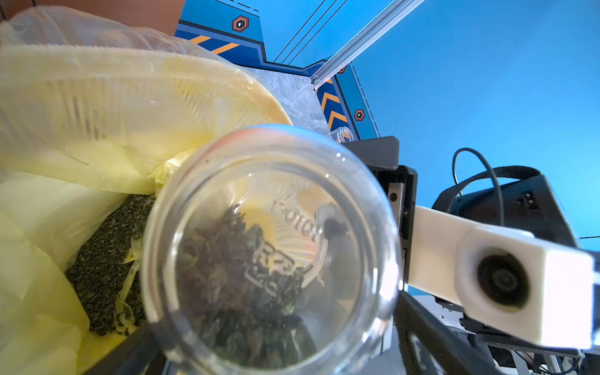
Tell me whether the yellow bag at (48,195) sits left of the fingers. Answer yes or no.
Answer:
Yes.
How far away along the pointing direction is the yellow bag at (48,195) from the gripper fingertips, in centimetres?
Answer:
10.9 centimetres.
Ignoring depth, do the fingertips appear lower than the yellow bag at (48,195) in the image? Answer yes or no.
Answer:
Yes.
